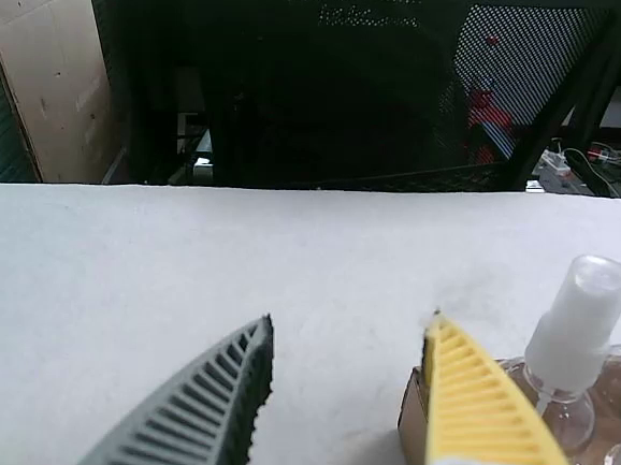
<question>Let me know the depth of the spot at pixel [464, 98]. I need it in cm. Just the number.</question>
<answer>55.0</answer>
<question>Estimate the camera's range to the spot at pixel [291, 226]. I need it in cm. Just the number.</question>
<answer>40.3</answer>
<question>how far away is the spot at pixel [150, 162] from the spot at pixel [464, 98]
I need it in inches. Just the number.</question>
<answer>53.7</answer>
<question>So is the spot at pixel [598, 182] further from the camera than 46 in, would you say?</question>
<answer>Yep</answer>
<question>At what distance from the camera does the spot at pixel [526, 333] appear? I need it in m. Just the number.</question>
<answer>0.323</answer>
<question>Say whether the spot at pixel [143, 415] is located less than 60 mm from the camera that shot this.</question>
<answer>Nope</answer>
